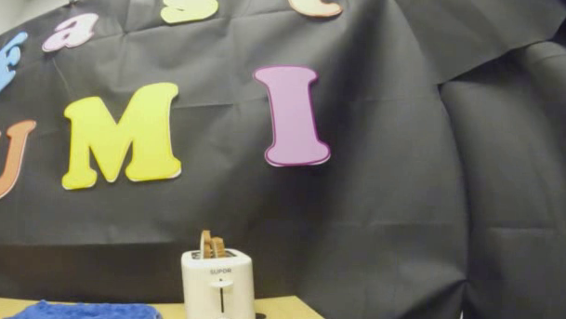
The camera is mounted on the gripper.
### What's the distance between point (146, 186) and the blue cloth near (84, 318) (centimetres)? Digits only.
39.7

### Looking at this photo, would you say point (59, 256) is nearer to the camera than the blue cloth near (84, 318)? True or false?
false

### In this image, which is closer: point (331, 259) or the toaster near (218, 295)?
toaster near (218, 295)

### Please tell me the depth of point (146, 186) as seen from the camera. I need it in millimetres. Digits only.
695

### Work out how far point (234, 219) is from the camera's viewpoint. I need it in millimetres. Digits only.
708

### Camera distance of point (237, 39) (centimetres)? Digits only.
89.0

